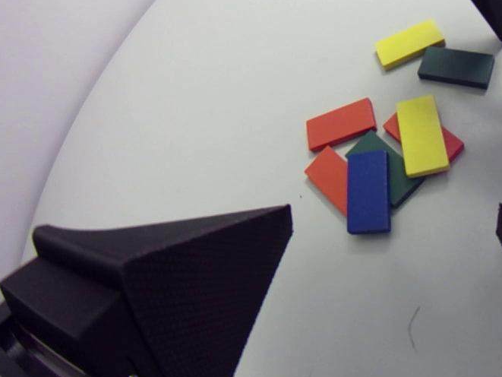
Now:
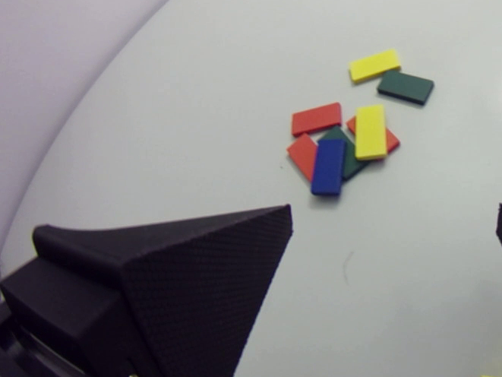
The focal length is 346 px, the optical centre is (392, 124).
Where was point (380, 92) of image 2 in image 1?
[422, 77]
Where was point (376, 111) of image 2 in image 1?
[424, 105]
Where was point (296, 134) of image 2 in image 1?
[315, 149]
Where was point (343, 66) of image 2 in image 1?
[368, 48]
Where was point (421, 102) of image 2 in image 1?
[481, 86]
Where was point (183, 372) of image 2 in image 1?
on the gripper
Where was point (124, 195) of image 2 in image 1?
hidden
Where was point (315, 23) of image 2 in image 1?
[322, 2]
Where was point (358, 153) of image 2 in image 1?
[409, 168]
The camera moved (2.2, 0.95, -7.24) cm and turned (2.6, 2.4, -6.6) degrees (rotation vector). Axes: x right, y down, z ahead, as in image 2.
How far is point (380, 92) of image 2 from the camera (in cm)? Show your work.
Same point in image 1: (422, 77)
Lens distortion: small
Without the rotation = (422, 77) rotated by (-2.6, -2.4, 6.6) degrees = (412, 96)
Shift in x = 412 - 380 = 32 px
Pixels from centre = 412 - 392 = 20 px
Depth = (focal length * move right - pixels from centre * move ahead) / shift = (346 * 2.2 - 20 * (-7.24)) / 32 = (761.2 - (-144.8)) / 32 = 906 / 32 = 28.3 cm
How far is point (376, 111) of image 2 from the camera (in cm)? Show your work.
Same point in image 1: (424, 105)
Lens distortion: small
Without the rotation = (424, 105) rotated by (-2.6, -2.4, 6.6) degrees = (410, 124)
Shift in x = 410 - 376 = 34 px
Pixels from centre = 410 - 392 = 18 px
Depth = (focal length * move right - pixels from centre * move ahead) / shift = (346 * 2.2 - 18 * (-7.24)) / 34 = (761.2 - (-130.32)) / 34 = 891.52 / 34 = 26.2 cm
